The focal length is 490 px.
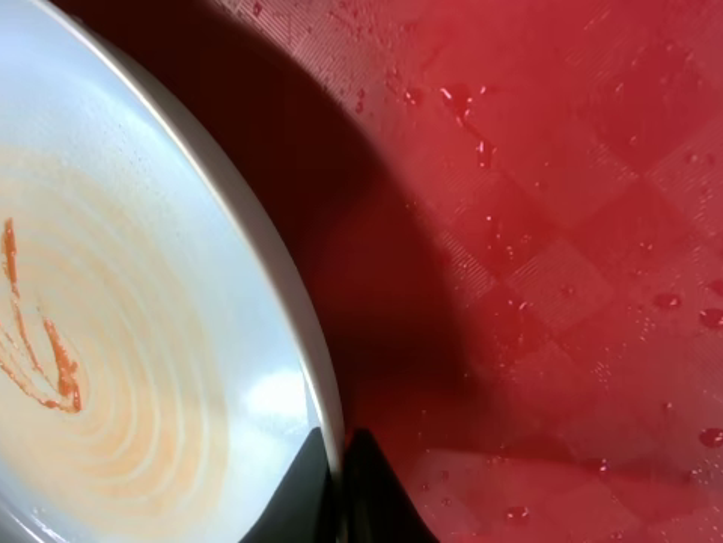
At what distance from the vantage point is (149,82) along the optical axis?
8.4cm

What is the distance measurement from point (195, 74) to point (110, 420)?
0.088 metres

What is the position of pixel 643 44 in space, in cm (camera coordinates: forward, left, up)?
(6.6, -3.7, 3.0)

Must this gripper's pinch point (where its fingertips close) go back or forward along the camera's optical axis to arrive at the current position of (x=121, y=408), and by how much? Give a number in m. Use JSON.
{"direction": "forward", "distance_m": 0.023}

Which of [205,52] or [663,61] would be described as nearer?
[663,61]

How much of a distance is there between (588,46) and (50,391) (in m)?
0.144

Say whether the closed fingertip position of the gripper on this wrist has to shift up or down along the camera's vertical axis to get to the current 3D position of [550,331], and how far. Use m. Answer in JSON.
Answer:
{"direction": "up", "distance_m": 0.024}

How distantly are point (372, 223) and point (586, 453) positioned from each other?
0.056 metres

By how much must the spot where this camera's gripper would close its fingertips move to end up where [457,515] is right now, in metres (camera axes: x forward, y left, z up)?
(0.009, -0.024, -0.017)

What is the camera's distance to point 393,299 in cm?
9.1

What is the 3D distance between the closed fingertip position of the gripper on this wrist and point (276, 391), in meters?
0.017

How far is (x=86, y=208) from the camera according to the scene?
99 mm

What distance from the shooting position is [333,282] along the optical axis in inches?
3.73

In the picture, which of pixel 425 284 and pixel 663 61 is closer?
pixel 663 61

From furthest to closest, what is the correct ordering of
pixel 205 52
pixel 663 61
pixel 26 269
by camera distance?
1. pixel 26 269
2. pixel 205 52
3. pixel 663 61

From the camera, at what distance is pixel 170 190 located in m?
0.090

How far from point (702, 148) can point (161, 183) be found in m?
0.087

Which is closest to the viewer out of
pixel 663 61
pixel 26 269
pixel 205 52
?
pixel 663 61

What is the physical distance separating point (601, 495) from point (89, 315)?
11.3 cm

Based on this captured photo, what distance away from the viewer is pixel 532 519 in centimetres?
9.8

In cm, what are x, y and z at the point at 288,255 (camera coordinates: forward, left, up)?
(9.4, 1.4, 0.3)

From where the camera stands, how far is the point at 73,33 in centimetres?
8.3

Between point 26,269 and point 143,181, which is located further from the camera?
point 26,269

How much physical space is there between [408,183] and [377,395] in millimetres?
44

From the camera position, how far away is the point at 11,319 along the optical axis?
123mm

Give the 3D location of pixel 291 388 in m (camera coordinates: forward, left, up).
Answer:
(0.096, 0.014, -0.023)

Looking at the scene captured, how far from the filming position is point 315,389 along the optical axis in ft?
0.281
